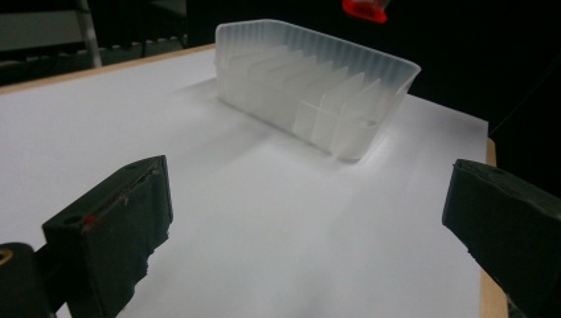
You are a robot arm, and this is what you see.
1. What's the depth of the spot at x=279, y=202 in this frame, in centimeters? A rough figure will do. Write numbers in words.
twenty-six centimetres
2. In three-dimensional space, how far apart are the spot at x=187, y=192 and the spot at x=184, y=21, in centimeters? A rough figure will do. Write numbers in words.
one hundred fifty-two centimetres
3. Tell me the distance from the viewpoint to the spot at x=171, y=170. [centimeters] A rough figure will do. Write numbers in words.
twenty-seven centimetres
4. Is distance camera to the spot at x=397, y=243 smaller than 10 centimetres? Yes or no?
no
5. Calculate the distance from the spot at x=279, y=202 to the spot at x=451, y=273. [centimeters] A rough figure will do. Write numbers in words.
fifteen centimetres
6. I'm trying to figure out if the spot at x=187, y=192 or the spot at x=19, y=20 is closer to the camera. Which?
the spot at x=187, y=192
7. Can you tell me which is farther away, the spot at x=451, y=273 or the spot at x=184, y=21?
the spot at x=184, y=21
